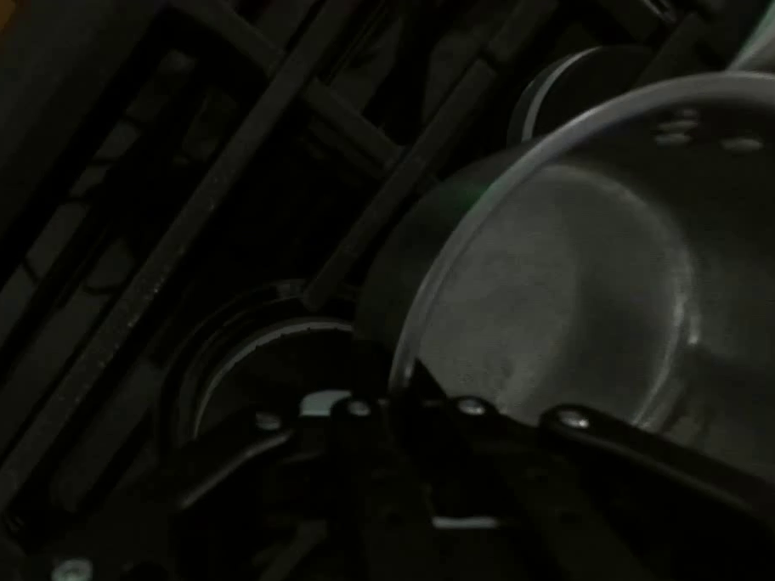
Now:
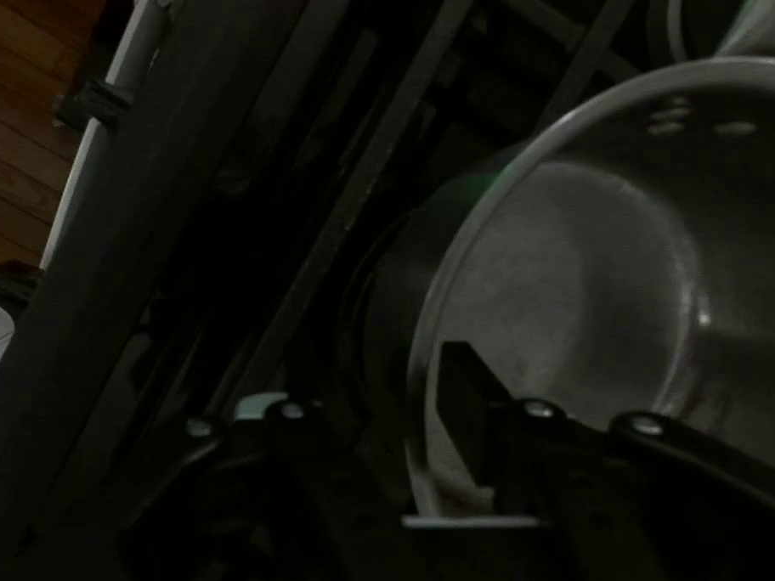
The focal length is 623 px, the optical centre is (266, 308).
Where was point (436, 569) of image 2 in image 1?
on the gripper
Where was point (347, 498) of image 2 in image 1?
on the gripper
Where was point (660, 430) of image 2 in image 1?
on the gripper
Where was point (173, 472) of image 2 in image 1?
on the gripper
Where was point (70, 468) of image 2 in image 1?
out of view
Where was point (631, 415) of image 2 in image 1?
on the gripper
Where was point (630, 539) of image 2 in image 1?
on the gripper
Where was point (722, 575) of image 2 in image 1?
on the gripper
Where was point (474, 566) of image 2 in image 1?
on the gripper
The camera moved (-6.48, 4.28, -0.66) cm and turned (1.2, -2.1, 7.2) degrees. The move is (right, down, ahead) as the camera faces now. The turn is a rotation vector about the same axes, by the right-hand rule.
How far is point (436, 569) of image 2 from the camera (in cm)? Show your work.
Match in image 1: it moves with the camera, so can't triangulate
Depth by eye ≈ 8.7 cm
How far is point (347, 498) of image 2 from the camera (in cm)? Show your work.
Match in image 1: it moves with the camera, so can't triangulate
Depth by eye ≈ 9.2 cm
